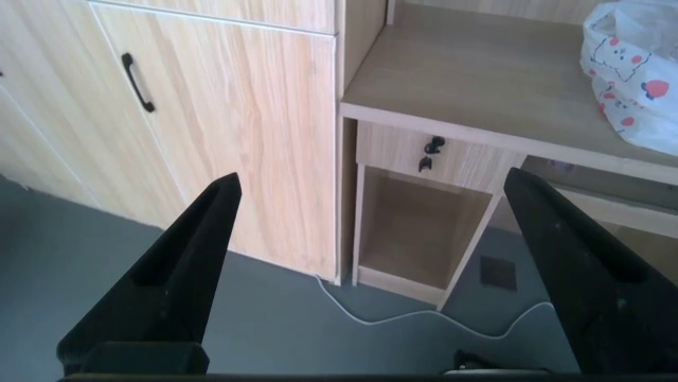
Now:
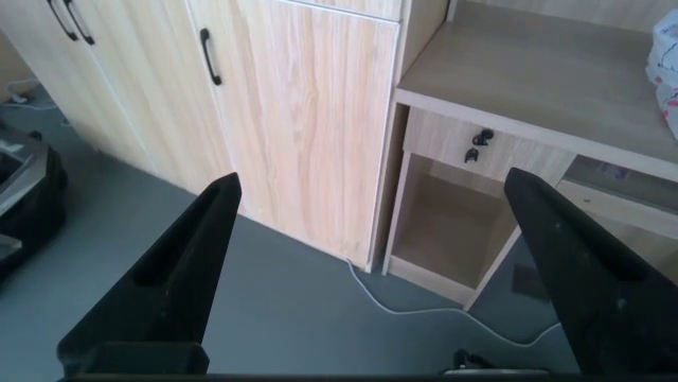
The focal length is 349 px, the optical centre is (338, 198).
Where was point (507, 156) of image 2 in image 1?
[461, 162]
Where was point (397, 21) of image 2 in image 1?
[333, 34]
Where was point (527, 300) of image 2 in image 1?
[495, 292]
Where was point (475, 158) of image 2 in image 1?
[429, 166]
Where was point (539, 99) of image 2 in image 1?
[485, 101]
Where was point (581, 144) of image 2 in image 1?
[529, 145]
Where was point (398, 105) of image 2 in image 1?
[345, 119]
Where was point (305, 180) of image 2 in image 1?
[260, 202]
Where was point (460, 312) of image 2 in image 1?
[433, 313]
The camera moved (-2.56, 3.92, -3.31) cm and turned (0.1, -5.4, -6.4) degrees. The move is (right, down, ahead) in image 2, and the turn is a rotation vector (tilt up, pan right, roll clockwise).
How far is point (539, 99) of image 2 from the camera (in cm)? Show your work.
Same point in image 1: (485, 101)
Lens distortion: small
Without the rotation = (485, 101) rotated by (-0.1, 5.4, 6.4) degrees = (536, 117)
Parallax in y = 117 - 99 = 18 px
Pixels from centre = 117 - 198 = -81 px
Depth = (focal length * move down - pixels from centre * move ahead) / parallax = (349 * 3.92 - (-81) * (-3.31)) / 18 = (1368.08 - 268.11) / 18 = 1099.97 / 18 = 61.1 cm
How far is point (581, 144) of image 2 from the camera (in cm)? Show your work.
Same point in image 1: (529, 145)
Lens distortion: small
Without the rotation = (529, 145) rotated by (-0.1, 5.4, 6.4) degrees = (579, 167)
Parallax in y = 167 - 144 = 23 px
Pixels from centre = 167 - 198 = -31 px
Depth = (focal length * move down - pixels from centre * move ahead) / parallax = (349 * 3.92 - (-31) * (-3.31)) / 23 = (1368.08 - 102.61) / 23 = 1265.47 / 23 = 55.0 cm
